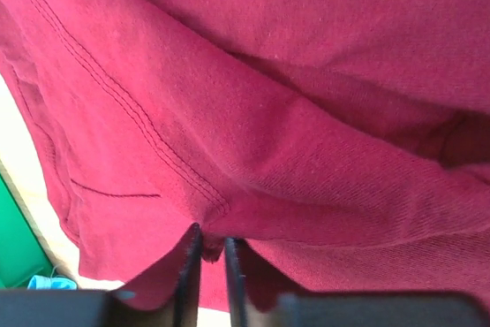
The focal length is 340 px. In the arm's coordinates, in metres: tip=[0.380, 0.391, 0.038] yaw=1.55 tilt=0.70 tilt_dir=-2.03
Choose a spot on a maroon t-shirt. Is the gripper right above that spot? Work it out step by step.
Maroon t-shirt: at (317, 119)
Going straight down, the gripper lands at: (213, 235)
Offset right in the image ≈ 0.037 m
Offset up in the image ≈ 0.062 m
Image right, in the arm's axes = (cos(yaw), sin(yaw)) = (cos(1.55), sin(1.55)) = (0.021, 1.000)
Image up, in the arm's axes = (-sin(yaw), cos(yaw)) = (-1.000, 0.021)
Move = offset right × image right + offset up × image up = 0.037 × (0.021, 1.000) + 0.062 × (-1.000, 0.021) = (-0.061, 0.038) m
Target = tip + move = (0.380, 0.391) + (-0.061, 0.038) = (0.319, 0.429) m
Length of the move = √((-0.061)² + 0.038²) = 0.072 m
Lined up (within 0.02 m)? 0.072 ≥ 0.02, so no
